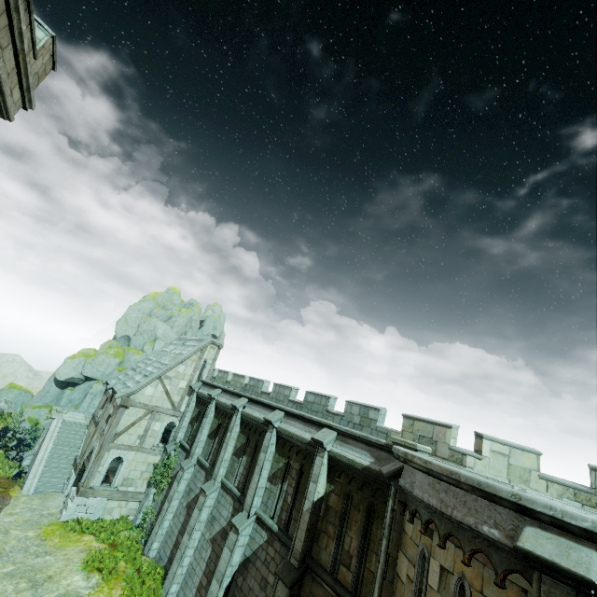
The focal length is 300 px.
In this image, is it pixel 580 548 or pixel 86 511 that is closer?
pixel 580 548

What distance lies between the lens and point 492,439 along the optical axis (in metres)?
11.8

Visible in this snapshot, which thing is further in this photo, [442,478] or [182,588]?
[182,588]

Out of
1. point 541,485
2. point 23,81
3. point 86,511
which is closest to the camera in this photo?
point 23,81

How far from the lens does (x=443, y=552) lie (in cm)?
589

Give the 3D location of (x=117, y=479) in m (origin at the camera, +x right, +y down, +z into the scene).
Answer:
(-12.25, 12.25, 20.16)

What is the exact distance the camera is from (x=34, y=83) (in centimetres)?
765

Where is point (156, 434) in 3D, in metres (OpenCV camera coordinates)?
(-10.43, 9.95, 21.89)

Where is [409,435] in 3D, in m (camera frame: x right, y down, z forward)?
(5.04, 6.17, 13.48)

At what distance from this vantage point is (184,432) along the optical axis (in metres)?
22.3

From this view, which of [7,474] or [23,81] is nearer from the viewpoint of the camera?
[23,81]

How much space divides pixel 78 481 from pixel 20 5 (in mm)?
25032

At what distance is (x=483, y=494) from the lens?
5.35 metres

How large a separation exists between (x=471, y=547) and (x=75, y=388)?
1541 inches

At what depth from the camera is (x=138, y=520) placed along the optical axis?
65.7 ft

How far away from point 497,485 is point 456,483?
82 centimetres

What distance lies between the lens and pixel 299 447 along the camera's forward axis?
13219 mm

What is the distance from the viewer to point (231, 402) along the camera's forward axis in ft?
62.3

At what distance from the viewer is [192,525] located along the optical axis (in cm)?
1538

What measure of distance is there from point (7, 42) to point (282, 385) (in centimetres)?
2010

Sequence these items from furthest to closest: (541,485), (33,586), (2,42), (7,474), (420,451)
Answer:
(7,474) > (33,586) > (541,485) > (420,451) > (2,42)

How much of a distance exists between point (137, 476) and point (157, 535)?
16.1 ft

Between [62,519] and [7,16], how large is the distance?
78.5 ft
